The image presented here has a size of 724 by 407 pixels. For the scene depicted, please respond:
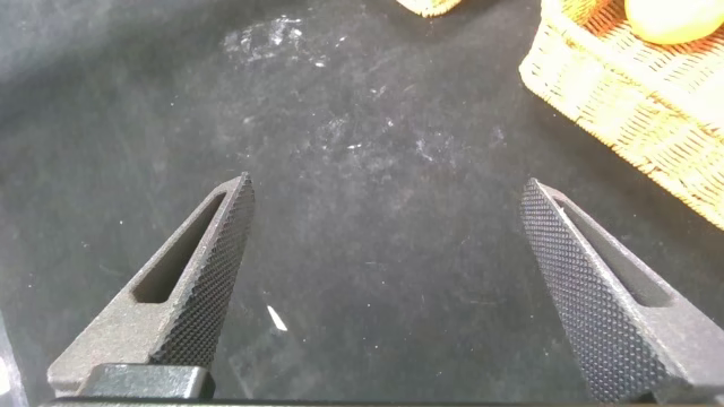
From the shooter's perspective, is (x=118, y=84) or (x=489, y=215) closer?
(x=489, y=215)

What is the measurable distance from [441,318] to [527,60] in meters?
0.221

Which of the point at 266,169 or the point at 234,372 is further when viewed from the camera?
the point at 266,169

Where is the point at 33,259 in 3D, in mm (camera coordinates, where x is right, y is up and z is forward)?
(-285, -45, 317)

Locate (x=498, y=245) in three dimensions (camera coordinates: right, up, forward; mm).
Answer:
(99, -27, 261)

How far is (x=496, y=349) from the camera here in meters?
0.236

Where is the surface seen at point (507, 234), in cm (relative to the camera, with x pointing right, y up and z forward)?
(10.6, -2.0, 26.3)

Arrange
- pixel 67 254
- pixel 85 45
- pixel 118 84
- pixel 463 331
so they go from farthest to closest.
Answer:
1. pixel 85 45
2. pixel 118 84
3. pixel 67 254
4. pixel 463 331

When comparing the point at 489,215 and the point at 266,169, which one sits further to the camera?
the point at 266,169

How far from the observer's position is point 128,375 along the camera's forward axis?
0.222 ft

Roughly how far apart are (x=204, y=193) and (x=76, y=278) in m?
0.126

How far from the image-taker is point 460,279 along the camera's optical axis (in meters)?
0.256

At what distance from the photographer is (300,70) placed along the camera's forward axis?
13.87 inches

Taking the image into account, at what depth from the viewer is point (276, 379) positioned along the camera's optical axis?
0.250 metres

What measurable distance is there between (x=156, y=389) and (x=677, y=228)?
0.310 metres

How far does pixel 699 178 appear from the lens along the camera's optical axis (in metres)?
0.233

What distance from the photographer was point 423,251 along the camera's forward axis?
0.268 metres

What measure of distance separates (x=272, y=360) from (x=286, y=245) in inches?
3.25

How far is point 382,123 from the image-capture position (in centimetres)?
31.5

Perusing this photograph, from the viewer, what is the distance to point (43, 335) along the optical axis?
289 millimetres

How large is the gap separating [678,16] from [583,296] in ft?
0.972

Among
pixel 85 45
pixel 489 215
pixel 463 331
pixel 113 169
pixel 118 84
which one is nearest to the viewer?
pixel 463 331

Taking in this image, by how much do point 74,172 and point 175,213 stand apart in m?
0.127
